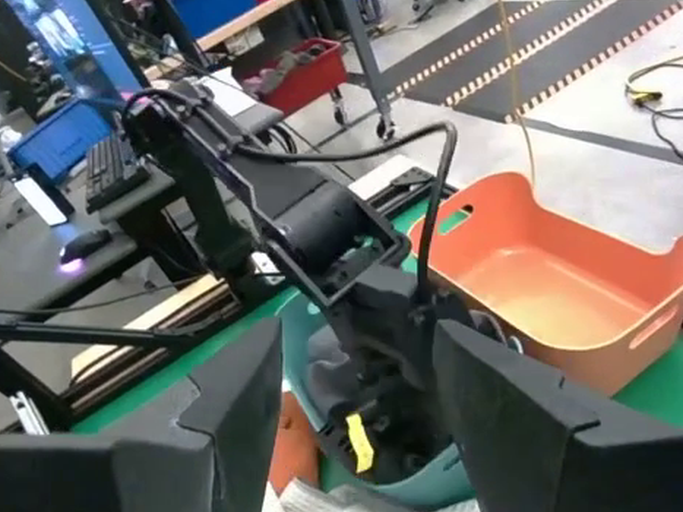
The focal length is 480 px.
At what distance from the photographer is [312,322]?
59.2 cm

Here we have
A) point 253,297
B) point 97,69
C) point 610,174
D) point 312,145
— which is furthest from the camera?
point 312,145

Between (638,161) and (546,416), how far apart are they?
2.405m

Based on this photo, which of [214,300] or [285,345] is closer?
[285,345]

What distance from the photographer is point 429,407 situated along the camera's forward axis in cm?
37.7

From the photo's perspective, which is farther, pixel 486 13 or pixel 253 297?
pixel 486 13

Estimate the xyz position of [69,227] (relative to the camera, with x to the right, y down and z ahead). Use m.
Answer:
(-0.718, -0.075, 1.208)

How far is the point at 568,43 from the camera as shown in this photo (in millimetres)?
3185

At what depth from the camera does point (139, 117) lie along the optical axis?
0.464m

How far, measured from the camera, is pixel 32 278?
3.488ft

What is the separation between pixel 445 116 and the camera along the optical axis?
9.947 ft

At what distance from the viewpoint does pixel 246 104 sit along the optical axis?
1.163 m

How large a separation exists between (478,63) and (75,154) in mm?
2733

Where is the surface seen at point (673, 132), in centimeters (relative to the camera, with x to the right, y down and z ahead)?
(145.5, -54.4, 215.3)

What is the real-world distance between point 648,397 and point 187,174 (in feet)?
1.804

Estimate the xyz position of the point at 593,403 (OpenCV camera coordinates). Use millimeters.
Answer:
(35, 21, 68)

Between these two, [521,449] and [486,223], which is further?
[486,223]

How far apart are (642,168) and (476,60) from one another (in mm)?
1835

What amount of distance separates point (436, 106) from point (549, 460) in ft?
10.935

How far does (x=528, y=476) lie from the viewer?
0.229 ft

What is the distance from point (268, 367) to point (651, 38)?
3.540m

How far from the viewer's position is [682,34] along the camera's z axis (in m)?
2.748

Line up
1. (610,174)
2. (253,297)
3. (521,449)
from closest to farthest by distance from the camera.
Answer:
(521,449), (253,297), (610,174)
